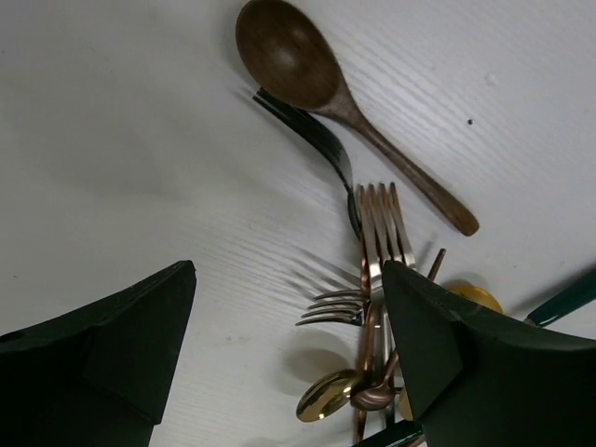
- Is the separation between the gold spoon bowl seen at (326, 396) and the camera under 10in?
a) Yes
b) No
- a
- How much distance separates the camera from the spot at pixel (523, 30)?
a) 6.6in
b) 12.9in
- a
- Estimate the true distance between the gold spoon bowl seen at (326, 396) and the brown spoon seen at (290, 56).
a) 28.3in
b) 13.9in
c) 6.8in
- c
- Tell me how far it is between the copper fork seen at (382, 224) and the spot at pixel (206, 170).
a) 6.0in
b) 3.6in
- b
